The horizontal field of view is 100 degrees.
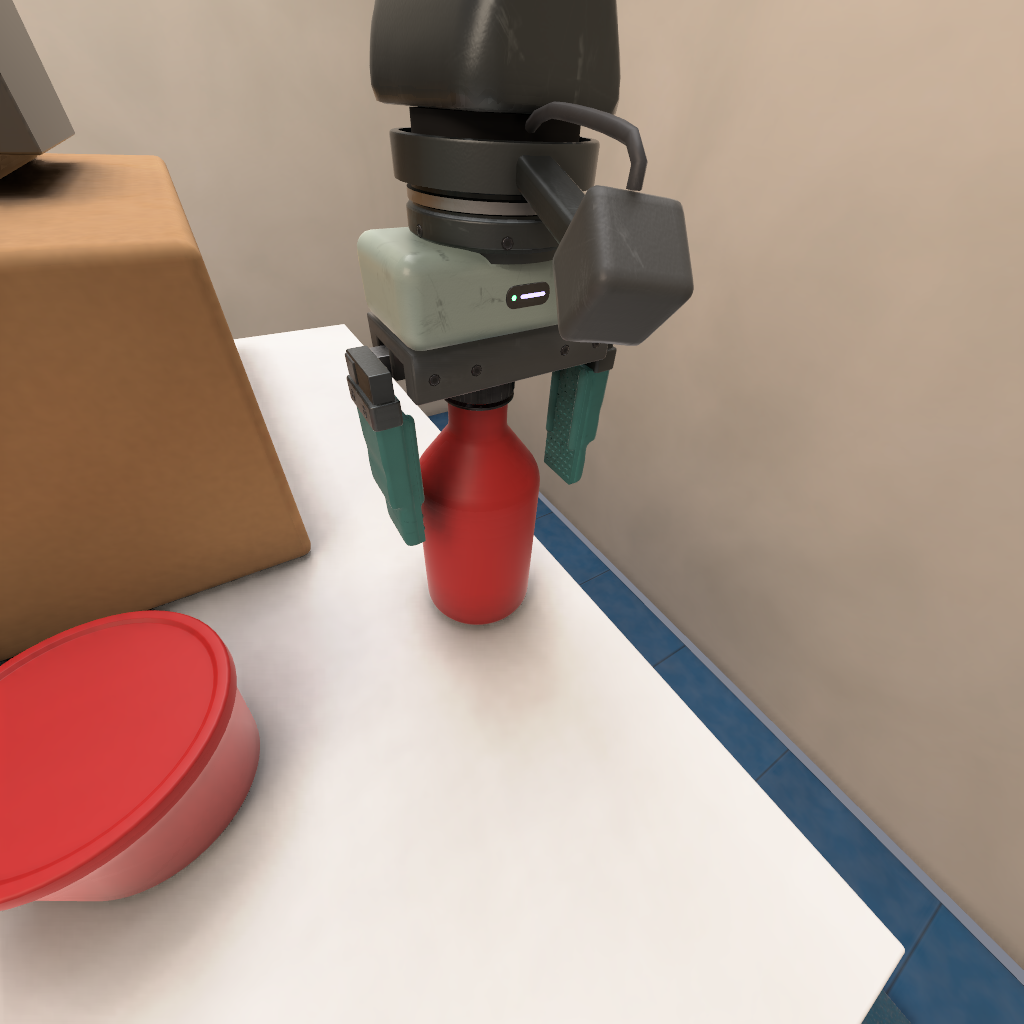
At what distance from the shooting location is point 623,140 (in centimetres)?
8.8

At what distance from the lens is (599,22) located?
115mm

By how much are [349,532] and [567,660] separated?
211mm

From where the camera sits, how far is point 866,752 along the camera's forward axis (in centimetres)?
83.3

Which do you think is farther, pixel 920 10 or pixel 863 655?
pixel 863 655

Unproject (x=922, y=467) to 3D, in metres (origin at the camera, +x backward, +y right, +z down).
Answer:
(-0.618, 0.590, -0.064)

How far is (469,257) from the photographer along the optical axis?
0.142 metres

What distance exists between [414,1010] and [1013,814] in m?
0.981

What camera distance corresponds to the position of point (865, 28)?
1.730ft

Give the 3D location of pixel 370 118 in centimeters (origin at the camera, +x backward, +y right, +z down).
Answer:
(-124.5, -40.9, -113.7)

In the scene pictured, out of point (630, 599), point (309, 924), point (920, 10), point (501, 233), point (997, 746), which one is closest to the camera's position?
point (501, 233)

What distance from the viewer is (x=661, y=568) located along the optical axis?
1161 millimetres

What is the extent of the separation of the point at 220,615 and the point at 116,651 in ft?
0.334

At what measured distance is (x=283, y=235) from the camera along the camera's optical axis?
129.7cm

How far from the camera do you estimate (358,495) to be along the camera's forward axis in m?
0.407

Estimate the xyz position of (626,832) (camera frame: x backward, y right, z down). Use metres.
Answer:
(-0.223, 0.059, 0.166)

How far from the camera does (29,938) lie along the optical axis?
7.26 inches

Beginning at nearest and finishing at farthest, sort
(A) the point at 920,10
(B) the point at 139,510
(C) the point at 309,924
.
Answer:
(C) the point at 309,924 → (B) the point at 139,510 → (A) the point at 920,10

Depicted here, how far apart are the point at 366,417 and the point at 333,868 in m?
0.213

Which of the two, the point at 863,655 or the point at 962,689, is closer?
the point at 962,689

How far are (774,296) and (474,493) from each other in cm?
74.4

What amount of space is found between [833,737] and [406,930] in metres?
1.026

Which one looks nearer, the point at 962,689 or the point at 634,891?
the point at 634,891
